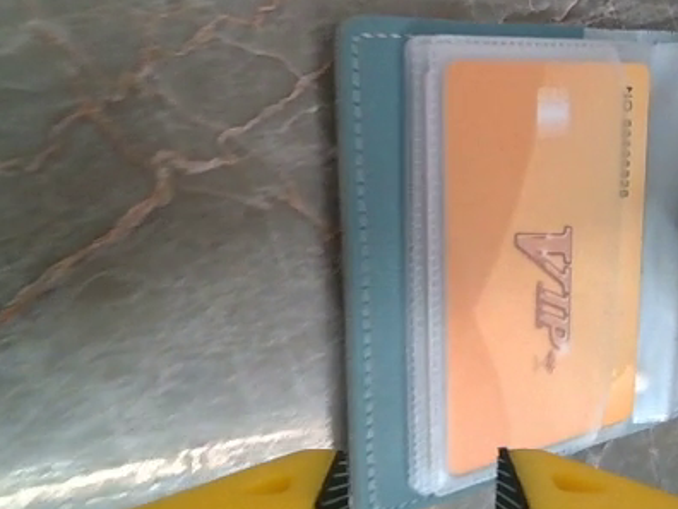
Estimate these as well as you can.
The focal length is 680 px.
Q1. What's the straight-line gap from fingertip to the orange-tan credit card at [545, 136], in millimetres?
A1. roughly 77 millimetres

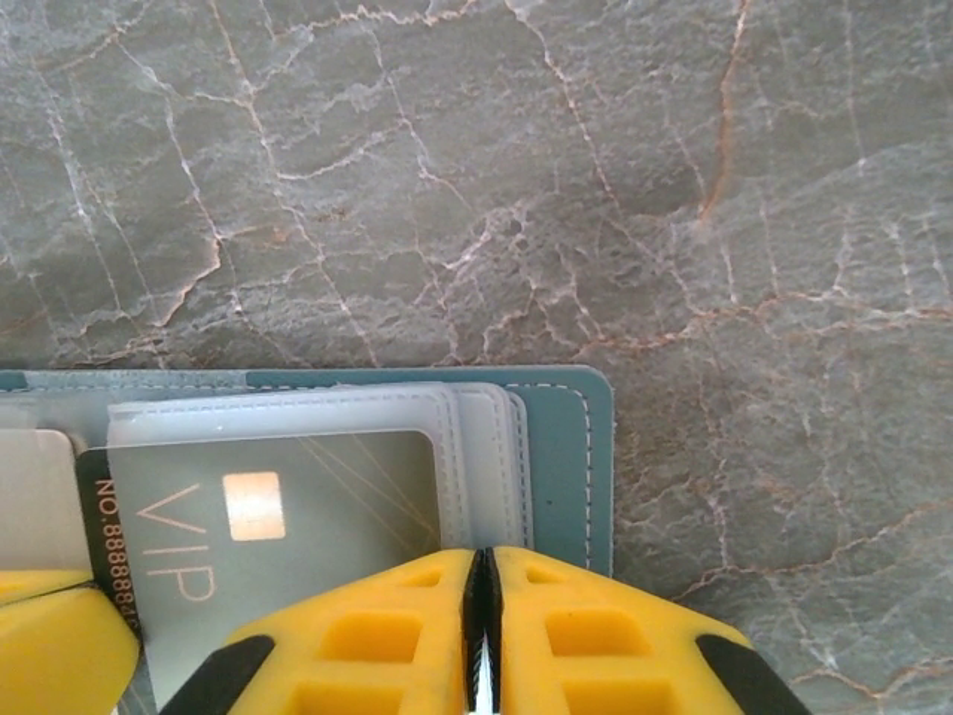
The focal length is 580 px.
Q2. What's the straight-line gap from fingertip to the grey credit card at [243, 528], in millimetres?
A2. roughly 39 millimetres

